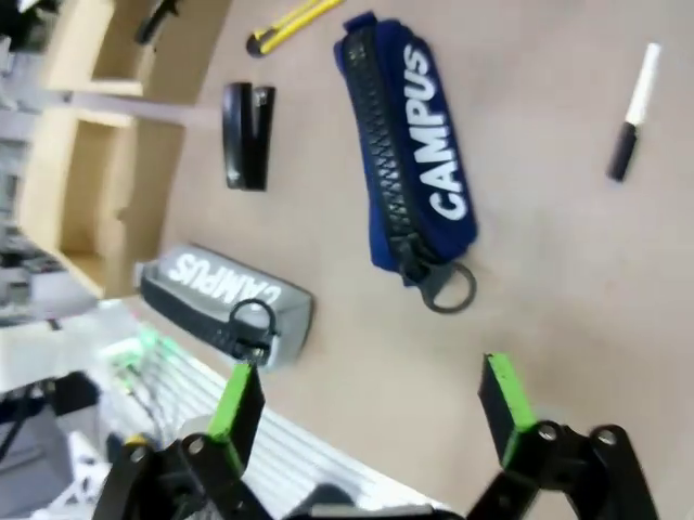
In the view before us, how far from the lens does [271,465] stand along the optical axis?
24.65 inches

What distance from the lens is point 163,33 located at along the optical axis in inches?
14.45

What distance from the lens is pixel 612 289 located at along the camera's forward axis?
0.27m

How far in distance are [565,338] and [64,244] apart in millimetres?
684

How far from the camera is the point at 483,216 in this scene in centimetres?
31.5

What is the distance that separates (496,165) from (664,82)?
17.9cm

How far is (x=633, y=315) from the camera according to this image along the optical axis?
0.858 ft

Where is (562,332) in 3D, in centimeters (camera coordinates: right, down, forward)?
(17.7, 5.2, 29.1)

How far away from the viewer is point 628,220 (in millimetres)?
259

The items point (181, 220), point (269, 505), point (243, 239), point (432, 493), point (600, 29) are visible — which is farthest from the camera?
point (269, 505)

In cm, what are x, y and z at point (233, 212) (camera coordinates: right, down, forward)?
(-12.9, -6.4, 43.6)

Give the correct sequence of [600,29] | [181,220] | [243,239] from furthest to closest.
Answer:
[181,220] → [243,239] → [600,29]

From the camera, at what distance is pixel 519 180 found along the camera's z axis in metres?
0.30

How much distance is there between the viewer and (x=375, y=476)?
0.54 m

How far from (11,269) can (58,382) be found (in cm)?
80.7

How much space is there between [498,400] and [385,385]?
0.858 ft

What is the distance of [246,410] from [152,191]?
1.400 ft

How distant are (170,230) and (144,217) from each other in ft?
0.14

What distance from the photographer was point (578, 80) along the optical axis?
0.873 feet

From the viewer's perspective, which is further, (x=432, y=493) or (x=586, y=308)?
(x=432, y=493)

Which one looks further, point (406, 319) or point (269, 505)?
point (269, 505)

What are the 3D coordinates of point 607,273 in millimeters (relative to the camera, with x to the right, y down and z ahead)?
(210, 3, 270)

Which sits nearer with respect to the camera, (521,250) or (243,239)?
(521,250)
